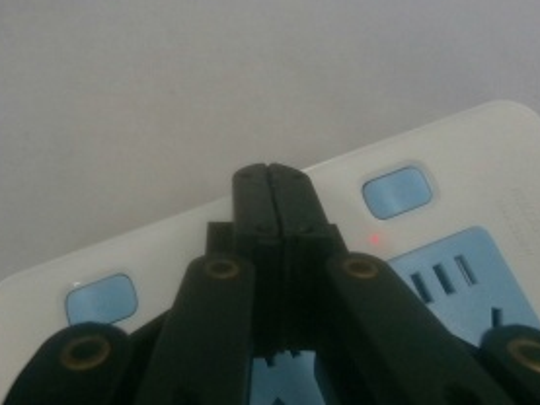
Query: How wide is the blue switch at [394, 193] from the gripper's point of view? Tell me briefly.
Result: Best guess: 0.4 inches.
Query: I need the length of the blue switch at [394, 193]. Tell me briefly.
Result: Probably 0.7 inches.
Query: Can you tell how far the blue switch at [394, 193] is from the camera? Tell me briefly.
Result: 4.5 inches.
Query: what depth is the power strip at [461, 199] at
Answer in a sentence.
Result: Its depth is about 4.5 inches.
